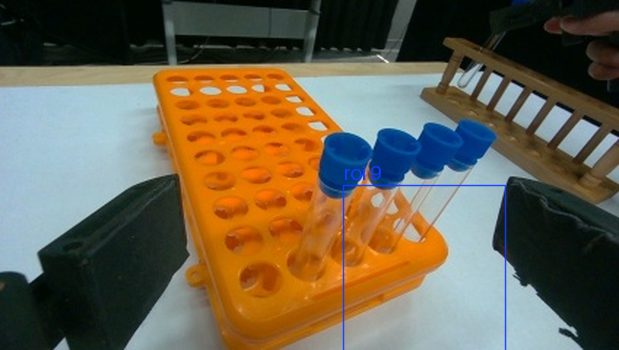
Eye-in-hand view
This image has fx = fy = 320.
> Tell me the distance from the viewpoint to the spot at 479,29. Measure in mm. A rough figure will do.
1175 mm
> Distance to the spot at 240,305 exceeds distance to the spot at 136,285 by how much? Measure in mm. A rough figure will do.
61 mm
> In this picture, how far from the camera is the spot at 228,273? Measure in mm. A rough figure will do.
138 mm
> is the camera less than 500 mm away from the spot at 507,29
yes
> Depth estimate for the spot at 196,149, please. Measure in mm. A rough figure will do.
199 mm
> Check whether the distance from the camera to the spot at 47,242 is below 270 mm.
yes
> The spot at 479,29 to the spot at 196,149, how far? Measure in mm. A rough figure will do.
1315 mm
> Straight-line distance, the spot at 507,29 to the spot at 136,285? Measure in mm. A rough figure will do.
426 mm
